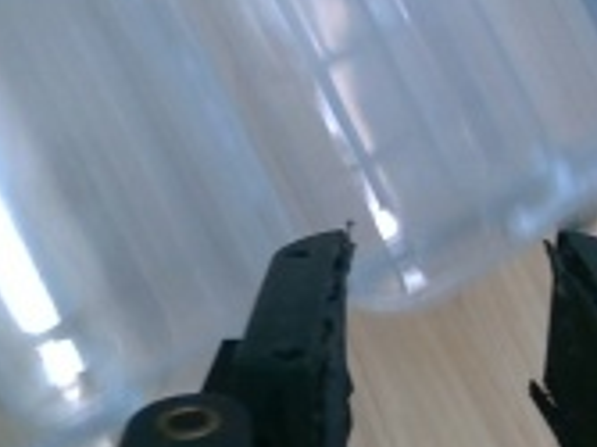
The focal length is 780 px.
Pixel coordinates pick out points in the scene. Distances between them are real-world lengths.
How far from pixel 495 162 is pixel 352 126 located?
8.2cm

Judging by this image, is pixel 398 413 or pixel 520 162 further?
pixel 520 162

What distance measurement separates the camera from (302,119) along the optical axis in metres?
0.353

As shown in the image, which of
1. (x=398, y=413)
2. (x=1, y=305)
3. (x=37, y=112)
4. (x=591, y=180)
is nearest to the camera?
(x=1, y=305)

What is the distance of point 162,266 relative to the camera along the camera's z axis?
1.026 ft

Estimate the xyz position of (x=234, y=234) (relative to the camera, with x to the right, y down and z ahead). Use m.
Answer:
(-0.026, 0.005, 0.328)

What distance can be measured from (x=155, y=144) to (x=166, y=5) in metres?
0.063

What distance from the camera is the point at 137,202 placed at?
0.316 metres

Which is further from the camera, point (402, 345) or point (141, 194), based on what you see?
point (402, 345)

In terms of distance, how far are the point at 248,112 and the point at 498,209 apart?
5.40 inches

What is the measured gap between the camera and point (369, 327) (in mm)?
346

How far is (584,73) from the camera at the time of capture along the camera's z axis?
41.9cm

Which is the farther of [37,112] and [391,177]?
[391,177]

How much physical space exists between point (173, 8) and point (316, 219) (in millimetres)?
109

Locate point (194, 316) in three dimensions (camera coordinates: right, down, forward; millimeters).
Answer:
(-40, 37, 313)

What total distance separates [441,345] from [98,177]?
16.9 cm

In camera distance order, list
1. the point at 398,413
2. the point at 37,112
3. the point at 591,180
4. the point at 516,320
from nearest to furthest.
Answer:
the point at 37,112
the point at 398,413
the point at 516,320
the point at 591,180

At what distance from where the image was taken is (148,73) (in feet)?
1.085

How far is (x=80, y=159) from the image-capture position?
0.311 meters

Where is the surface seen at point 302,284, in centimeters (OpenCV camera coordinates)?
(0.1, 0.7, 9.3)

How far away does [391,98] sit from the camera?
0.373m

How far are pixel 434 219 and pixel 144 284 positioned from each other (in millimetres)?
142

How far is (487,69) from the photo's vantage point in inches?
15.59
